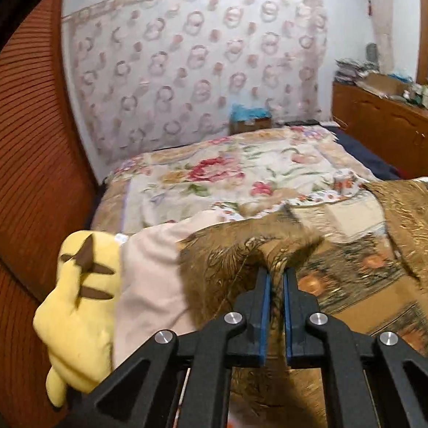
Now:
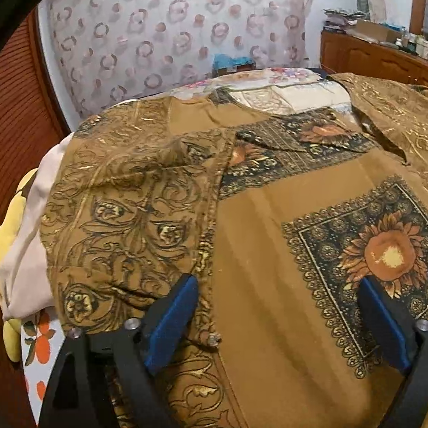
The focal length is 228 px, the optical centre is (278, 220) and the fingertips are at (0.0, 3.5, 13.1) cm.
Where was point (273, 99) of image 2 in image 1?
[329, 222]
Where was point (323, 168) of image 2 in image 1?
[372, 295]
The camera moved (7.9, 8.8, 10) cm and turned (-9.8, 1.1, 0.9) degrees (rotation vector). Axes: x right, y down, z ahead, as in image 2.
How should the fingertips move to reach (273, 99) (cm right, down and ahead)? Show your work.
Same point in image 1: (329, 222)
Lens distortion: too large to triangulate
Depth by eye ≈ 24.8 cm
Right of the camera ≈ -0.6 cm
Down from the camera ≈ -14.6 cm
From the fingertips = (right, down, depth) - fingertips = (-0.6, -14.6, 24.8) - (0.0, 3.5, 13.1) = (-0.6, -18.1, 11.7) cm
Between the fingers? no
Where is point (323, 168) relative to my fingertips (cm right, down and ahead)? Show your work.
Same point in image 1: (372, 295)
Lens distortion: too large to triangulate
Depth by eye ≈ 17.1 cm
Right of the camera ≈ 3.5 cm
Down from the camera ≈ -4.0 cm
From the fingertips = (right, down, depth) - fingertips = (3.5, -4.0, 17.1) - (0.0, 3.5, 13.1) = (3.5, -7.5, 4.0) cm
Between the fingers? no
